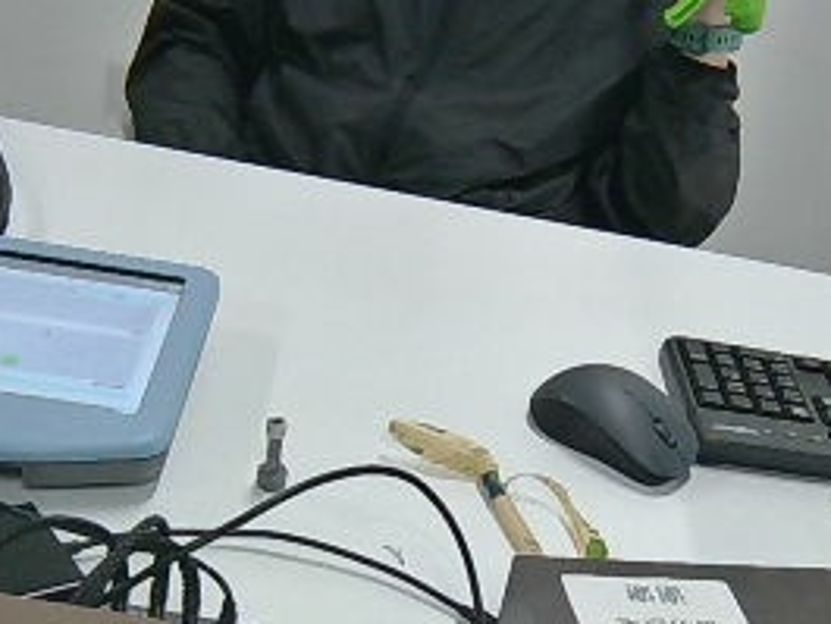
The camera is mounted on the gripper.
the mouse at pixel [609, 415] camera range: 85.0 centimeters
the mouse at pixel [609, 415] end-to-end length: 9.7 centimeters
3D distance between the keyboard at pixel [769, 409] and the mouse at pixel [609, 415]: 12.4 centimeters
